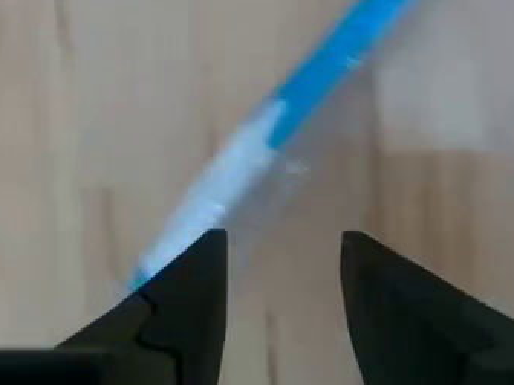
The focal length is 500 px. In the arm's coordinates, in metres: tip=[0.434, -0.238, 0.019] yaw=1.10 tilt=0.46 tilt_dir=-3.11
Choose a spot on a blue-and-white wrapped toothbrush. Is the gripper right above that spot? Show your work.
Blue-and-white wrapped toothbrush: at (317, 87)
Spot straight below the gripper: (298, 238)
Error right in the image: about 0.006 m
Error up in the image: about 0.039 m
Image right, in the arm's axes = (cos(yaw), sin(yaw)) = (cos(1.10), sin(1.10)) = (0.454, 0.891)
Image up, in the arm's axes = (-sin(yaw), cos(yaw)) = (-0.891, 0.454)
Move = error right * image right + error up * image up = 0.006 * (0.454, 0.891) + 0.039 * (-0.891, 0.454) = (-0.032, 0.023) m
Target = tip + move = (0.434, -0.238) + (-0.032, 0.023) = (0.402, -0.215) m
Distance to move = sqrt((-0.032)^2 + 0.023^2) = 0.039 m
Lined up (within 0.02 m)? 0.039 >= 0.02, so no
